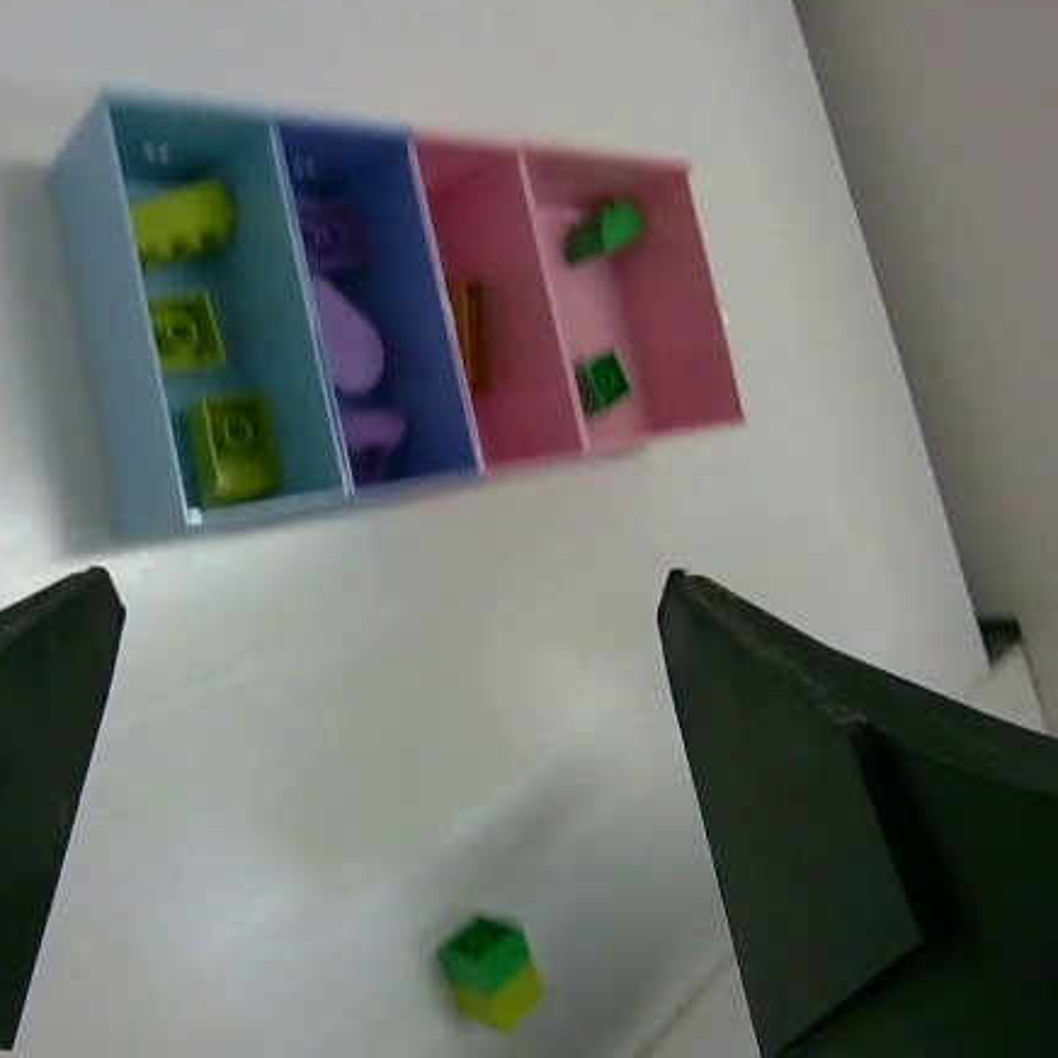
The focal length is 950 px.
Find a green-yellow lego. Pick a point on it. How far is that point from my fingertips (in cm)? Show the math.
Where the fingertips would meet: at (385, 595), depth ~ 14.9 cm
Green-yellow lego: at (185, 222), depth ~ 40.5 cm
Ahead = object depth - fingertip depth = 40.5 - 14.9 = 25.6 cm
Right of the fingertips ~ -9.7 cm
Down from the fingertips ~ -12.7 cm
Total distance = sqrt(ahead**2 + right**2 + down**2) = sqrt(25.6**2 + (-9.7)**2 + (-12.7)**2) = 30.2 cm
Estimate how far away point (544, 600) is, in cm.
54.8
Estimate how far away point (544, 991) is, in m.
0.503
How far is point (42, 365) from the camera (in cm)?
39.4
